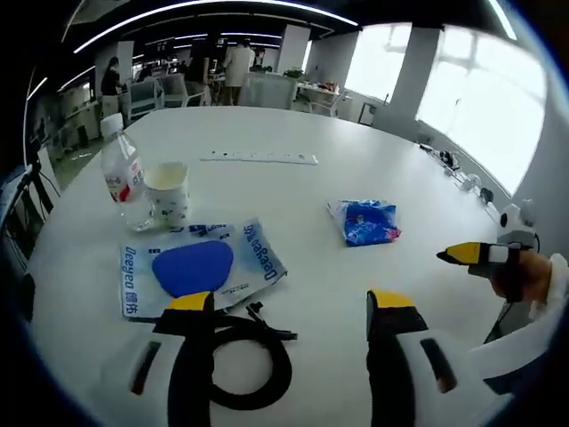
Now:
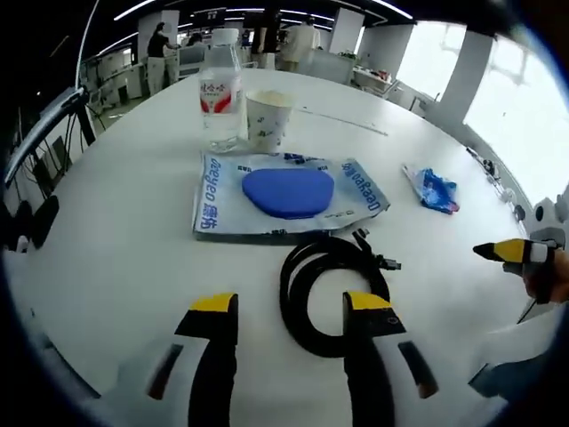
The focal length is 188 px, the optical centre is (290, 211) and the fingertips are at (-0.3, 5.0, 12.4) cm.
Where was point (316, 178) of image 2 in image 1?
[215, 251]
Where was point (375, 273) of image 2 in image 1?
[275, 343]
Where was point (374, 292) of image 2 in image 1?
[275, 359]
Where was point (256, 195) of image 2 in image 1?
[163, 280]
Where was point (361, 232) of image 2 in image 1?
[254, 307]
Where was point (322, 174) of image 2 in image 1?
[221, 245]
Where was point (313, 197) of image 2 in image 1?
[210, 273]
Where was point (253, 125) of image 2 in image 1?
[156, 205]
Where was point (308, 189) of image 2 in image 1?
[207, 265]
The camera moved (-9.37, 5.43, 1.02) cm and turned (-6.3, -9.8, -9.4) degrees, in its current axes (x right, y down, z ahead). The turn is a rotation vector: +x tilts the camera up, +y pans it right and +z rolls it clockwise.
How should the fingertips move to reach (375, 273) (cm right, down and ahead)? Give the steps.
Same point in image 1: (275, 343)
Lens distortion: too large to triangulate
Depth by eye ~ 16.1 cm
Right of the camera ~ 8.2 cm
Down from the camera ~ 6.0 cm
From the fingertips = (right, down, depth) - fingertips = (8.2, 6.0, 16.1) - (-0.3, 5.0, 12.4) = (8.5, 1.0, 3.7) cm
Would closing now pinch that exact spot? no
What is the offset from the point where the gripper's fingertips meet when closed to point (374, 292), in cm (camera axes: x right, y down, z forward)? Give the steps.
Same point in image 1: (275, 359)
Lens distortion: too large to triangulate
Depth by eye ~ 15.4 cm
Right of the camera ~ 8.0 cm
Down from the camera ~ 7.7 cm
From the fingertips = (right, down, depth) - fingertips = (8.0, 7.7, 15.4) - (-0.3, 5.0, 12.4) = (8.3, 2.7, 3.0) cm
Would closing now pinch that exact spot? no
